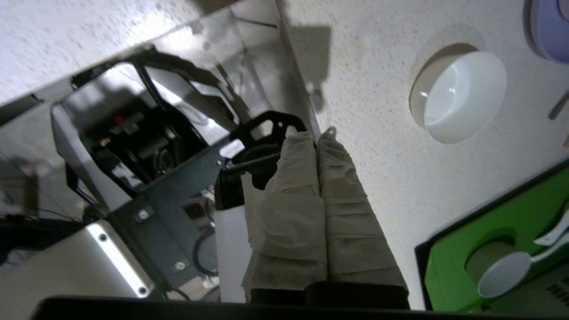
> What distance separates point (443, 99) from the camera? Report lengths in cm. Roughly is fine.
40cm
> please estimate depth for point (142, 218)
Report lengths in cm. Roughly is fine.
41cm
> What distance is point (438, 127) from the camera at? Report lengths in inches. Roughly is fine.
16in
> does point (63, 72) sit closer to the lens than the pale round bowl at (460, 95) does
yep
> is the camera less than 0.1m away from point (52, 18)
nope
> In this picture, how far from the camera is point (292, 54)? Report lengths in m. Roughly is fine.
0.34m
